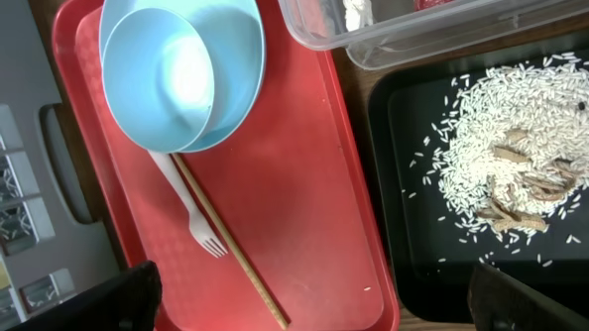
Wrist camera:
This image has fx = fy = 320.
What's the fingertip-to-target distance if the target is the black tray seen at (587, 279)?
Estimated at 24.8 centimetres.
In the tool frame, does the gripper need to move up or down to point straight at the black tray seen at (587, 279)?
The gripper should go down.
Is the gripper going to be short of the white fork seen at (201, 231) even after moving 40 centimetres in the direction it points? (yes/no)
No.
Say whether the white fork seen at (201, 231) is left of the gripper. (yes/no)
Yes.
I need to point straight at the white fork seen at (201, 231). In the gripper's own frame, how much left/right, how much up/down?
You'd move 11.8 centimetres to the left and 13.5 centimetres down.
